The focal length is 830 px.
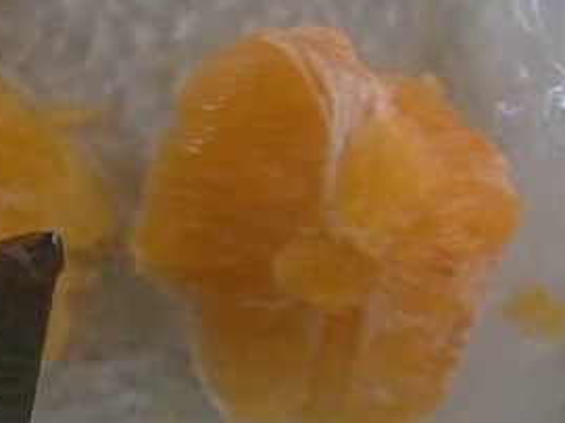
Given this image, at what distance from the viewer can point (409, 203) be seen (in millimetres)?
96

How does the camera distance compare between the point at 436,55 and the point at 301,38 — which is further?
the point at 436,55

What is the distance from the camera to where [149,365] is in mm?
133

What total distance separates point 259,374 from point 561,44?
0.265 ft

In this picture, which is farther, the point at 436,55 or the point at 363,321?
the point at 436,55

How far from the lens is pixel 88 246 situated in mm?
118

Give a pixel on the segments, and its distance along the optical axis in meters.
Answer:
(324, 236), 0.097 meters

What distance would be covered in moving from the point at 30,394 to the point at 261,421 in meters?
0.033

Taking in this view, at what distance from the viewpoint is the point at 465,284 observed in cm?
10.3

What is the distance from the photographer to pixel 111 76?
0.120 meters

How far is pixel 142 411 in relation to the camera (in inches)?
5.24

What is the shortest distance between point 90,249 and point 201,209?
0.026 meters

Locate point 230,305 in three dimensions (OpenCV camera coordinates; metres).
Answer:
(-0.007, 0.012, 0.104)

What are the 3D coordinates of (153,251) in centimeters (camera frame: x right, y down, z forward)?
(-1.7, 0.5, 10.5)

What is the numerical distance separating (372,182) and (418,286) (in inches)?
0.61

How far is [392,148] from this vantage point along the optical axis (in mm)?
94

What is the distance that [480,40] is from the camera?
0.452ft
